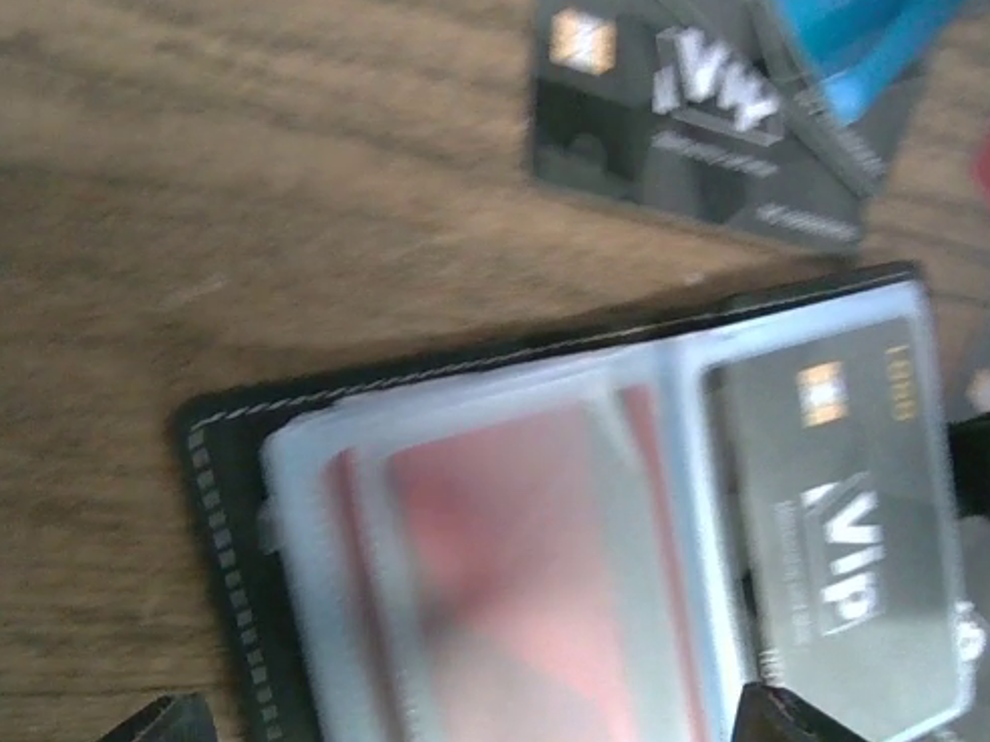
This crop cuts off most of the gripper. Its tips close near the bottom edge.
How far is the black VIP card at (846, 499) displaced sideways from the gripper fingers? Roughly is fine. 0.07 metres right to line up with the black VIP card at (846, 499).
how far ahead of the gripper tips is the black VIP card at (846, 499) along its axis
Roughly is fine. Approx. 0.07 metres.
